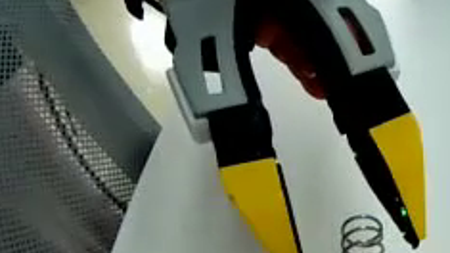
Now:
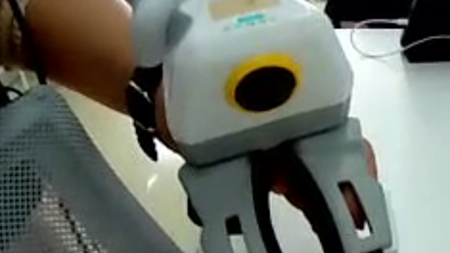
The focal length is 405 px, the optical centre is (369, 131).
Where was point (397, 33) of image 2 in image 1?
out of view
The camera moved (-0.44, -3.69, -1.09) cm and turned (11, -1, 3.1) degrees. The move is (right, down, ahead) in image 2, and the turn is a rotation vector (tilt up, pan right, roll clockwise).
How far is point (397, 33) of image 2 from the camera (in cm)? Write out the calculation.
In image 1: out of view, so can't triangulate
Depth ≈ 73.7 cm
